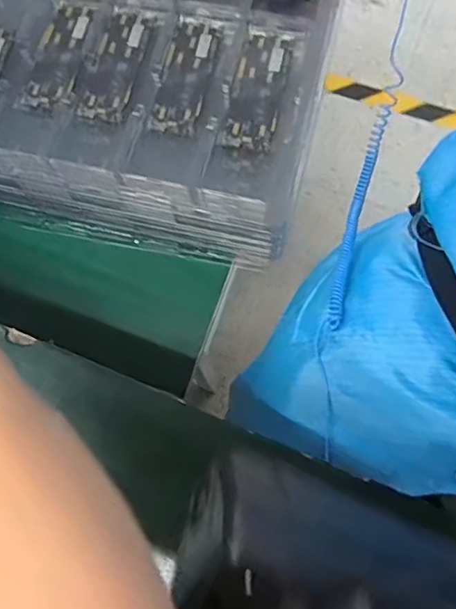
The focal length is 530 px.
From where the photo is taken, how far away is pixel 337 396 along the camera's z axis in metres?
0.366

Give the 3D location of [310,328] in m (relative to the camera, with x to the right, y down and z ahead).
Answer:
(0.062, 0.018, 0.402)

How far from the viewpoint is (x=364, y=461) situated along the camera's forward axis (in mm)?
347

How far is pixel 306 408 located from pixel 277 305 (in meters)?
0.683

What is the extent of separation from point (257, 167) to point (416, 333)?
8.42 inches

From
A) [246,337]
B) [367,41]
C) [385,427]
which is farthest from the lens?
[367,41]

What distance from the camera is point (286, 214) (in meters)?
0.496

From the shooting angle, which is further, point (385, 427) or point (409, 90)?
point (409, 90)

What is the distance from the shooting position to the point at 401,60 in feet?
3.622

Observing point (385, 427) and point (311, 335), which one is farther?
point (311, 335)

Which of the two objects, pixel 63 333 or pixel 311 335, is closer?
pixel 311 335

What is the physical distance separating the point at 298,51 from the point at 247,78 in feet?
0.181

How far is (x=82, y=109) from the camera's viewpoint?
48.2cm

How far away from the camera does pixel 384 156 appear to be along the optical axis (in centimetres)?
106.9

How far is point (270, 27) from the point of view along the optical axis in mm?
492

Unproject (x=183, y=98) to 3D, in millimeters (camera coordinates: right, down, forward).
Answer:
(-42, -192, 485)

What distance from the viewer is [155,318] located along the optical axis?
0.531 m

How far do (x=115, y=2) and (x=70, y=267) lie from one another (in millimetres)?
266

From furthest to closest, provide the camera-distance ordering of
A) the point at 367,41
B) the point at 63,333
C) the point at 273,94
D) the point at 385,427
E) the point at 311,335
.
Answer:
the point at 367,41 → the point at 63,333 → the point at 273,94 → the point at 311,335 → the point at 385,427

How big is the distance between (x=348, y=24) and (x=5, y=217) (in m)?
0.899

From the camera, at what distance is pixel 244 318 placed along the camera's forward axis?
3.379 ft

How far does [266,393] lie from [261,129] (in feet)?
0.758

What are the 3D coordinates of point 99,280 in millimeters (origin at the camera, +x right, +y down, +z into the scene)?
(-132, -24, 538)
